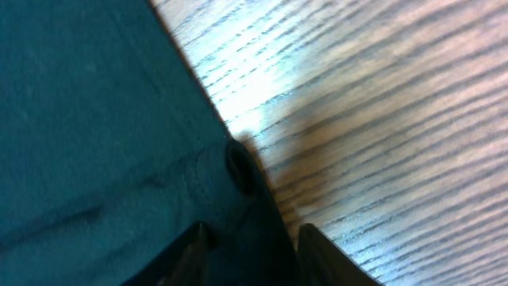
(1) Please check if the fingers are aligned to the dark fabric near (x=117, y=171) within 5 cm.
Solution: No.
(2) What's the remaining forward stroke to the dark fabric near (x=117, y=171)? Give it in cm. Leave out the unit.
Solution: 3.1
